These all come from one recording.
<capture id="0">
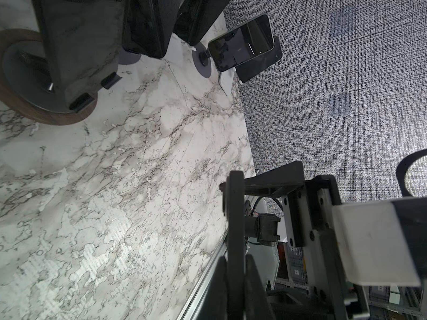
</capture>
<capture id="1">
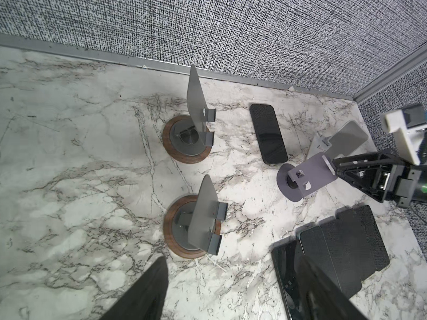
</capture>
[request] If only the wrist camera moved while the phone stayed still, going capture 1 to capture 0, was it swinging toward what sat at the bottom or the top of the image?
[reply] The bottom.
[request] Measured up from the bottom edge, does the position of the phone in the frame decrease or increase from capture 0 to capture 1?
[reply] Decrease.
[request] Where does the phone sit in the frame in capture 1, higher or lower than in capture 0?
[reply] Lower.
